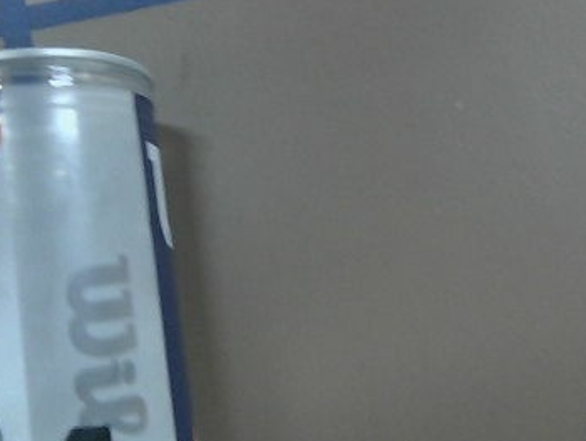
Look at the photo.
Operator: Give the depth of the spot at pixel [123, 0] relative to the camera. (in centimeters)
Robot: about 27.5 cm
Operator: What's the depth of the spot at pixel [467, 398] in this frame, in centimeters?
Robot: about 26.4 cm
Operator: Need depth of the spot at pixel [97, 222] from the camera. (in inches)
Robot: about 7.9 in
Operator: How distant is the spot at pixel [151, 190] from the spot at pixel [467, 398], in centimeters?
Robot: about 12.7 cm
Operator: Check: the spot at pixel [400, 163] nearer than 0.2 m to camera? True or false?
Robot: false
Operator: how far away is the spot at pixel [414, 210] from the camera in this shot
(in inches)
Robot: about 10.7 in
